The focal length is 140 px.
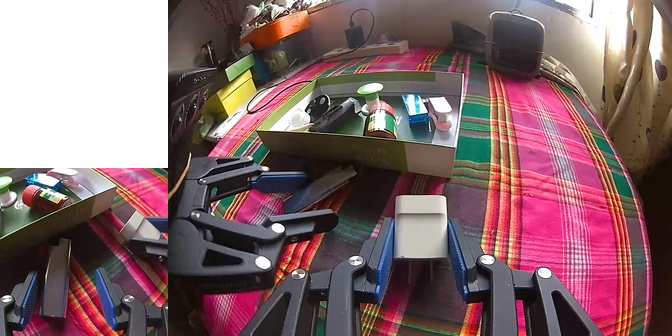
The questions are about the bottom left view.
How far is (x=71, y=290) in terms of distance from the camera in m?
0.122

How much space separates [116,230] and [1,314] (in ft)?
0.465

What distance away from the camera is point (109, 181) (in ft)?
0.508

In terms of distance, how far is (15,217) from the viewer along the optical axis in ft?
0.507

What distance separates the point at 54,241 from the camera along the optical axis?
0.134 metres

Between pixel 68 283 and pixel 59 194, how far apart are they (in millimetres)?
87

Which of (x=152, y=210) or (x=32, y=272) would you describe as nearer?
(x=32, y=272)

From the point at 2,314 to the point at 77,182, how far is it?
0.624 feet

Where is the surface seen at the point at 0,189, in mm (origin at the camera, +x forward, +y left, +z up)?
(138, 101, 75)

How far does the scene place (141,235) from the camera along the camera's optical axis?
13.2 centimetres

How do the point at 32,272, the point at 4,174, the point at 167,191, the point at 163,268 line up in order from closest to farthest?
the point at 32,272
the point at 163,268
the point at 4,174
the point at 167,191

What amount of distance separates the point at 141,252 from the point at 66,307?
86 mm

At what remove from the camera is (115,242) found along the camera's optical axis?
6.05 inches

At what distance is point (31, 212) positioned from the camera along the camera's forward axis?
161mm

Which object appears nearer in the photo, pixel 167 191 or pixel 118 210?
pixel 118 210

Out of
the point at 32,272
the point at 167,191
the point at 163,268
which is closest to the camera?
the point at 32,272

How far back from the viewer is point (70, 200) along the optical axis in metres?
0.139

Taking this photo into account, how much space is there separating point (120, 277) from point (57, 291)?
2.39 inches

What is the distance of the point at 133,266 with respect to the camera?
0.462 feet

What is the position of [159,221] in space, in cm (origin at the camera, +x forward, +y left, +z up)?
(13.8, -8.4, 3.1)

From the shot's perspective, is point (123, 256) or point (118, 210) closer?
point (123, 256)

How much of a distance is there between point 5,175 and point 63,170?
0.097 meters

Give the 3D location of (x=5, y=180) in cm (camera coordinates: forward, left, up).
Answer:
(14.7, 10.1, 9.1)
